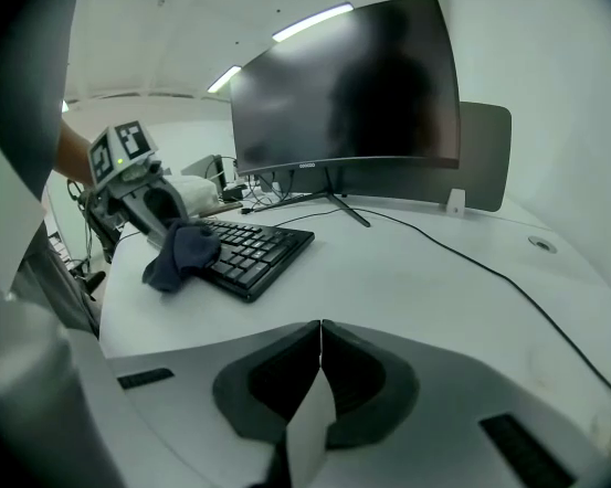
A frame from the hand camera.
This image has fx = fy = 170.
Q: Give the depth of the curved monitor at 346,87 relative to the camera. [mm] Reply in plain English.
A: It's about 247 millimeters away.
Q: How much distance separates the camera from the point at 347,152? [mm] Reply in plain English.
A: It's roughly 307 millimeters from the lens.
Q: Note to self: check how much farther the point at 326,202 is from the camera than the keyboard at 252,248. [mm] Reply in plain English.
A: The gap is 241 millimeters.
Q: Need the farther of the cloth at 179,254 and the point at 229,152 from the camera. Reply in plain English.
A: Looks like the point at 229,152.
